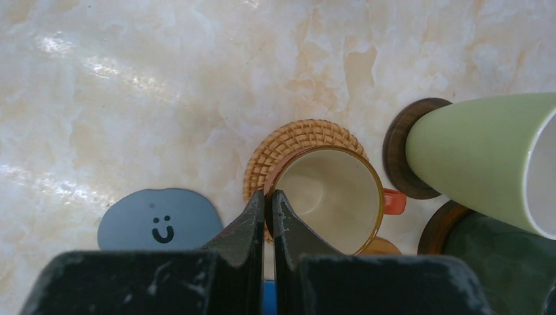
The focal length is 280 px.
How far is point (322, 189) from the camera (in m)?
0.186
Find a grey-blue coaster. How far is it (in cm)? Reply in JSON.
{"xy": [158, 220], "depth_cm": 20.2}
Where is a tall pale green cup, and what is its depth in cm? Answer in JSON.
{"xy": [481, 142], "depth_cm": 16.4}
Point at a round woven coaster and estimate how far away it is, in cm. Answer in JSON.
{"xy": [307, 132], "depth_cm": 21.7}
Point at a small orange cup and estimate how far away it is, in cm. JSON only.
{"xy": [327, 178], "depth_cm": 17.8}
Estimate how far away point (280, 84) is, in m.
0.211
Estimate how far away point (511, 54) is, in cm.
26.0
